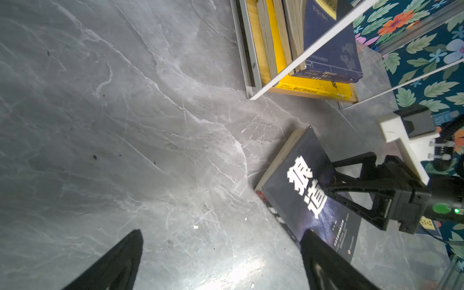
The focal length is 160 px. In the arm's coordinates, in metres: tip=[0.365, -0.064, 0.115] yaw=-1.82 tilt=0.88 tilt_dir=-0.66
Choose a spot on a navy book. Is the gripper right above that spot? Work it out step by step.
Navy book: pixel (334, 64)
Spot straight below the gripper: (180, 223)
Gap right in the picture: about 0.211 m
Gap up in the picture: about 0.220 m
Picture right, in the arm's axes = (cos(yaw), sin(yaw)) = (cos(-1.82), sin(-1.82)) = (-0.247, -0.969)
Picture up, in the arm's axes = (-sin(yaw), cos(yaw)) = (0.969, -0.247)
Move = gap right * picture right + gap up * picture up = 0.211 * (-0.247, -0.969) + 0.220 * (0.969, -0.247) = (0.161, -0.259) m
Target = tip + move = (0.365, -0.064) + (0.161, -0.259) = (0.526, -0.323) m
Distance to move = sqrt(0.161^2 + (-0.259)^2) = 0.305 m
Lined up (within 0.02 m)? 0.305 >= 0.02, so no
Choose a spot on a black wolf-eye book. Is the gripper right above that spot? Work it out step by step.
Black wolf-eye book: pixel (295, 180)
Spot straight below the gripper: (180, 223)
Gap right in the picture: about 0.167 m
Gap up in the picture: about 0.051 m
Picture right, in the arm's axes = (cos(yaw), sin(yaw)) = (cos(-1.82), sin(-1.82)) = (-0.247, -0.969)
Picture up, in the arm's axes = (-sin(yaw), cos(yaw)) = (0.969, -0.247)
Move = gap right * picture right + gap up * picture up = 0.167 * (-0.247, -0.969) + 0.051 * (0.969, -0.247) = (0.008, -0.174) m
Target = tip + move = (0.365, -0.064) + (0.008, -0.174) = (0.373, -0.238) m
Distance to move = sqrt(0.008^2 + (-0.174)^2) = 0.174 m
Lined up (within 0.02 m)? 0.174 >= 0.02, so no
